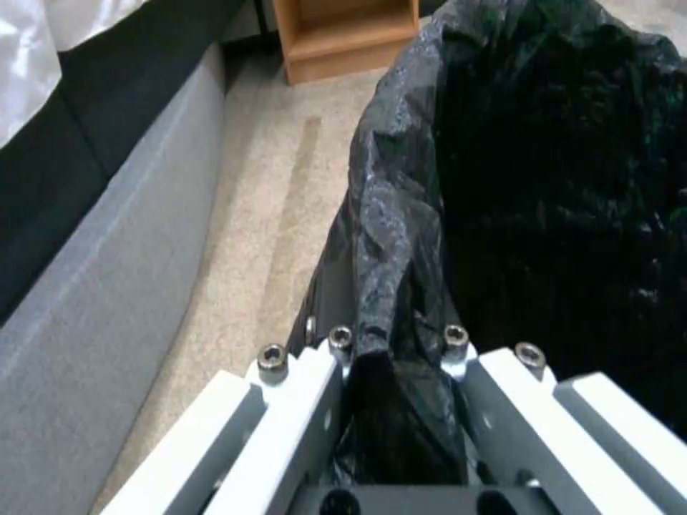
In this image, the depth of pixel (566, 274) is roughly 20.4 centimetres.
The nearer to the camera, of pixel (67, 202) and pixel (528, 330), is pixel (528, 330).
Relative to the camera, pixel (512, 139) sits at a depth of 18.0 centimetres.
Along the camera's viewing axis, pixel (322, 58) is 103.7 centimetres out.
From pixel (67, 202) to pixel (522, 375) it is 47.8 centimetres.
Measured in 3D, the distance from pixel (371, 182) to pixel (566, 274) is 15.5 centimetres.
